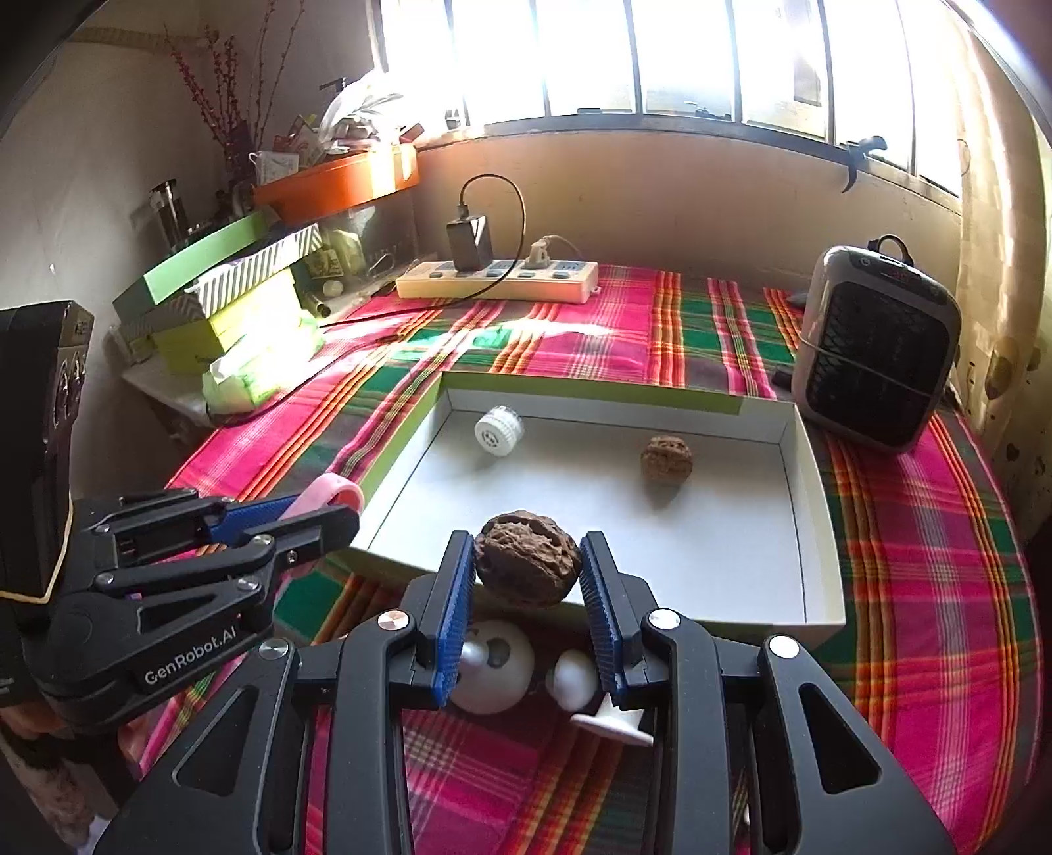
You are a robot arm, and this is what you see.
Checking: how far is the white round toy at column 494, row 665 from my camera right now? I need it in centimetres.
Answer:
Roughly 14.2 centimetres from the viewpoint.
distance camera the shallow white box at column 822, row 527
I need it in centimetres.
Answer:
Somewhere near 15.5 centimetres.
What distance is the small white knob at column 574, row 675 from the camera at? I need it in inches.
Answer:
5.3 inches or so.
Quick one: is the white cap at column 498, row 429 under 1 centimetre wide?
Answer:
no
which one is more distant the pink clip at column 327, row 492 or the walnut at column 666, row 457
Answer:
The walnut, it's more distant.
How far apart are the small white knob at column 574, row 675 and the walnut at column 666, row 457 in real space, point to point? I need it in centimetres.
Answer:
Roughly 12.7 centimetres.
